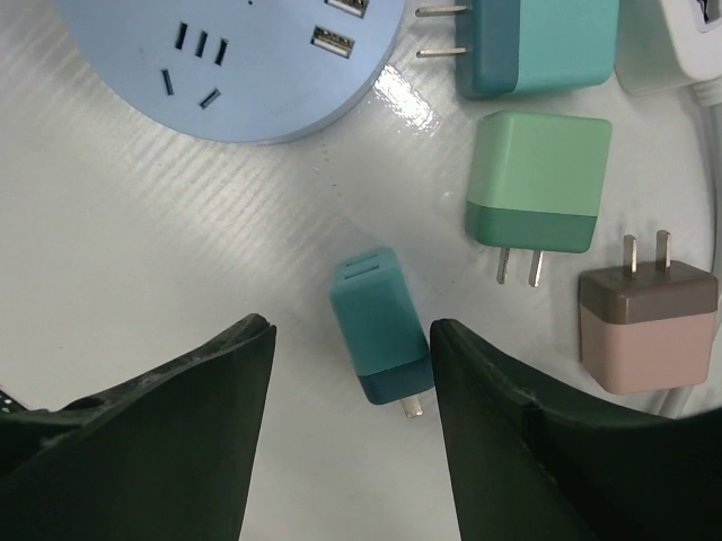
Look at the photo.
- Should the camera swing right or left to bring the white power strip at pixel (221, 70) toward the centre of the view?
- left
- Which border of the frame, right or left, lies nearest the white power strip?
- left
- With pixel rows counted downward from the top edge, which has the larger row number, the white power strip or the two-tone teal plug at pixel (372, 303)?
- the two-tone teal plug
